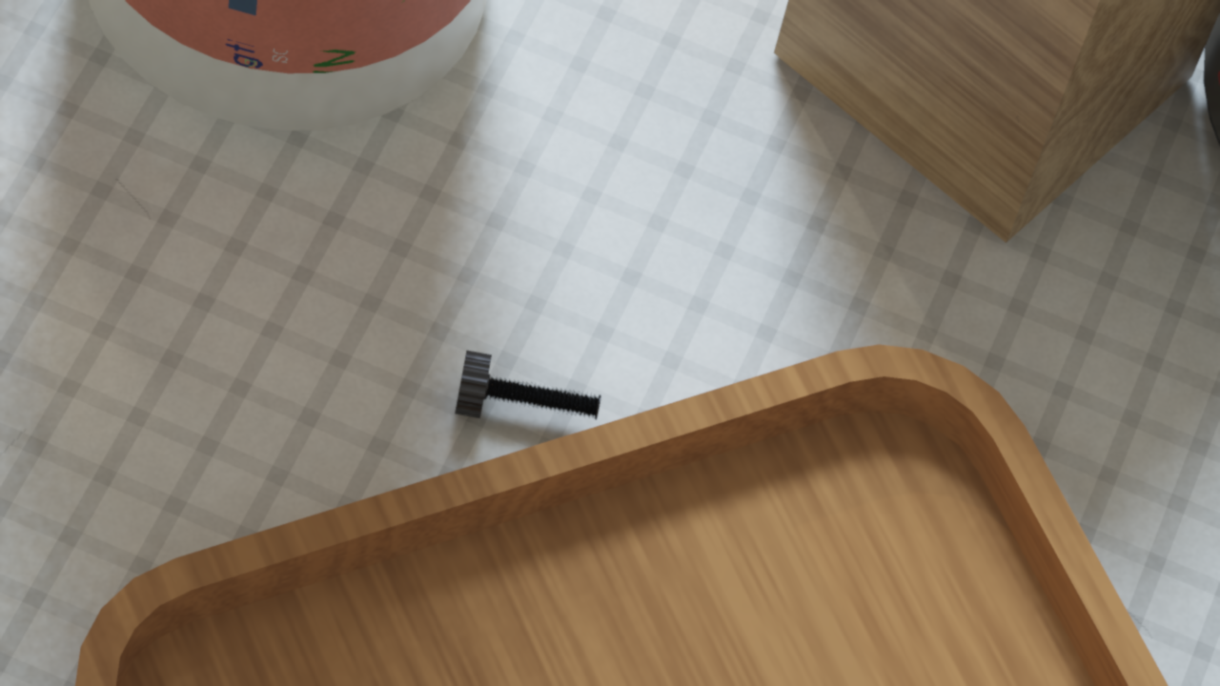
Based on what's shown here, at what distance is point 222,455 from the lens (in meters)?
0.578

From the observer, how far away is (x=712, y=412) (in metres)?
0.578

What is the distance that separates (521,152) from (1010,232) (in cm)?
7.7

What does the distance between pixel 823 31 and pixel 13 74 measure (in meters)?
0.125

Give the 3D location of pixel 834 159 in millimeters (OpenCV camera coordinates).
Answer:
(35, -29, 621)

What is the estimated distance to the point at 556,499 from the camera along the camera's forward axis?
1.887 feet

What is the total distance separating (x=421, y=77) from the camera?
613mm

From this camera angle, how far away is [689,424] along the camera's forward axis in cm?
57.6

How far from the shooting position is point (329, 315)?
23.35 inches

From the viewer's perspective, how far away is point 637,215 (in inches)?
24.02

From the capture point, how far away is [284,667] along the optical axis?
1.829 feet

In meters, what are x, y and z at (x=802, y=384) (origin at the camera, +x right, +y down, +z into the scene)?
(0.028, 0.006, 0.582)

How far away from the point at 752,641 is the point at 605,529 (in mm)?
27

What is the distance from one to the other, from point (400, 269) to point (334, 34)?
0.122 feet

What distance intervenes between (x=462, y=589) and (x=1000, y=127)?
0.109 m

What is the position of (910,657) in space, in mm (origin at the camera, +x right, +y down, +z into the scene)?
(43, 45, 571)

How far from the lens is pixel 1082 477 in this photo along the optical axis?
1.953 feet

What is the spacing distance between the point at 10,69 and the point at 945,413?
0.501ft
